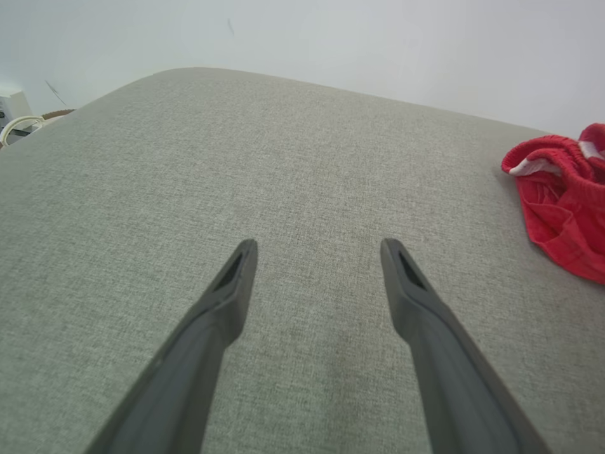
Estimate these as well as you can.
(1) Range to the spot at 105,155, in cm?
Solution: approx. 23.1 cm
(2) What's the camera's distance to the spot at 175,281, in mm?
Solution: approx. 159 mm
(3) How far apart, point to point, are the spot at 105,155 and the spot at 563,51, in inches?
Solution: approx. 25.3 in
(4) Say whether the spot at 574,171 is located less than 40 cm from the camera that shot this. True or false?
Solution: true
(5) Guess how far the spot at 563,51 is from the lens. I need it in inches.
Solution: approx. 18.4 in
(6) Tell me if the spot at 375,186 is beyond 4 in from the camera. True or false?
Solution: true
